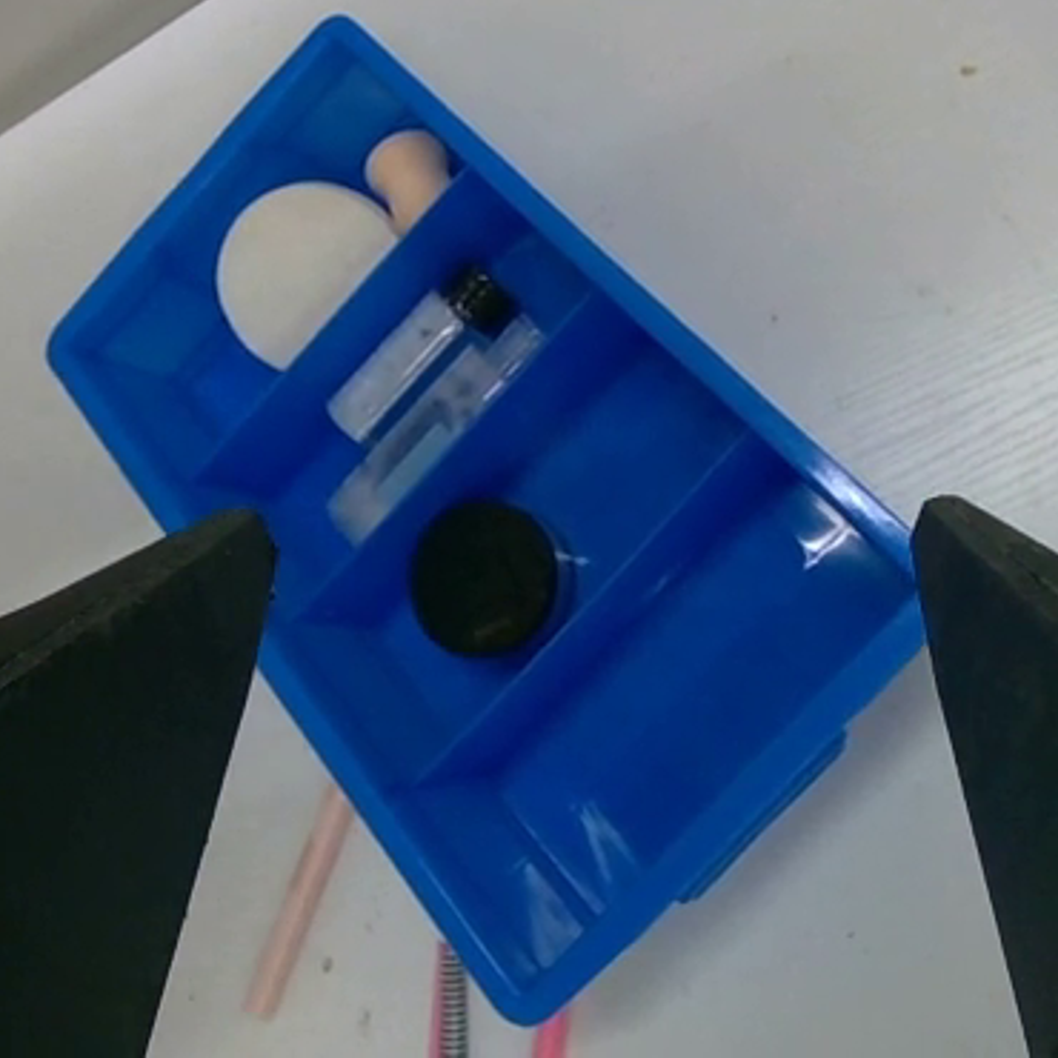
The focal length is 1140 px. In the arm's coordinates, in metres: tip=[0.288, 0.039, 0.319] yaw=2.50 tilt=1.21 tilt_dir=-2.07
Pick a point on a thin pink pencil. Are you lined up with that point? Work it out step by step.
Thin pink pencil: at (327, 836)
Where the gripper would land, going straight down: (873, 645)
Gap right in the picture ≈ -0.246 m
Gap up in the picture ≈ -0.062 m
Picture right, in the arm's axes = (cos(yaw), sin(yaw)) = (cos(2.50), sin(2.50)) = (-0.801, 0.598)
Picture up, in the arm's axes = (-sin(yaw), cos(yaw)) = (-0.598, -0.801)
Move = gap right × picture right + gap up × picture up = -0.246 × (-0.801, 0.598) + (-0.062) × (-0.598, -0.801) = (0.234, -0.097) m
Goal = tip + move = (0.288, 0.039) + (0.234, -0.097) = (0.522, -0.058) m
Length of the move = √(0.234² + (-0.097)²) = 0.253 m
Lined up (within 0.02 m)? 0.253 ≥ 0.02, so no
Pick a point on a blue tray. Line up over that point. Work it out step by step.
Blue tray: at (570, 787)
Where the gripper would land, going straight down: (873, 645)
Gap right in the picture ≈ -0.133 m
Gap up in the picture ≈ -0.043 m
Picture right, in the arm's axes = (cos(yaw), sin(yaw)) = (cos(2.50), sin(2.50)) = (-0.801, 0.598)
Picture up, in the arm's axes = (-sin(yaw), cos(yaw)) = (-0.598, -0.801)
Move = gap right × picture right + gap up × picture up = -0.133 × (-0.801, 0.598) + (-0.043) × (-0.598, -0.801) = (0.132, -0.045) m
Goal = tip + move = (0.288, 0.039) + (0.132, -0.045) = (0.420, -0.006) m
Length of the move = √(0.132² + (-0.045)²) = 0.139 m
Already lined up (within 0.02 m)? 0.139 ≥ 0.02, so no
